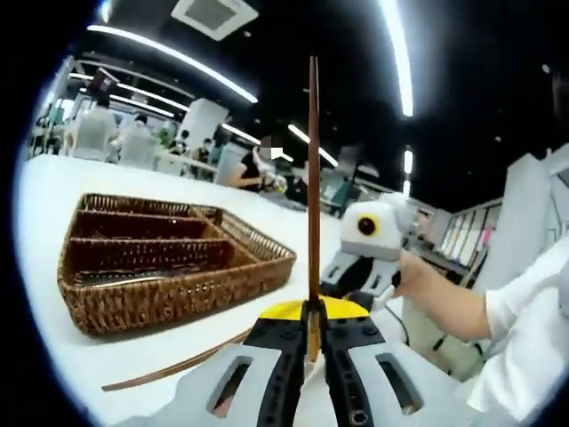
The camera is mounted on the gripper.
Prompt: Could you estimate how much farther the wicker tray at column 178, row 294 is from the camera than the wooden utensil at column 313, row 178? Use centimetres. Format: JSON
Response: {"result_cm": 3.0}

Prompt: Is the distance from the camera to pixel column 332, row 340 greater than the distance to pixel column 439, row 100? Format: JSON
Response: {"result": false}

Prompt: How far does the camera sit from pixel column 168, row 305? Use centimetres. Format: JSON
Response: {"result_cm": 12.4}

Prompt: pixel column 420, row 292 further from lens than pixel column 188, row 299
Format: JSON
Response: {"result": true}

